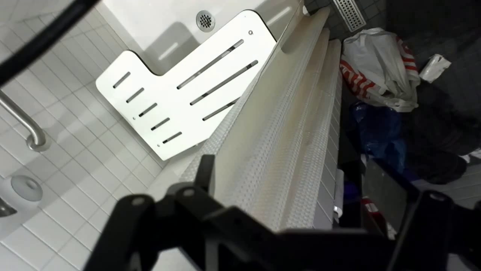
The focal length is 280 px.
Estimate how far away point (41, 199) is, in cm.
102.0
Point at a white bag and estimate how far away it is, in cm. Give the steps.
Pixel: (378, 66)
Opposite edges: (376, 105), (384, 30)
Span in pixels = sqrt((384 - 376)^2 + (105 - 30)^2) = 75 px
Real span: about 37.0 cm
Depth = focal length * real span / span in pixels = 280 * 37.0 / 75 = 138.1 cm
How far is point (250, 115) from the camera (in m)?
0.60
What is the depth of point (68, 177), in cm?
121.2
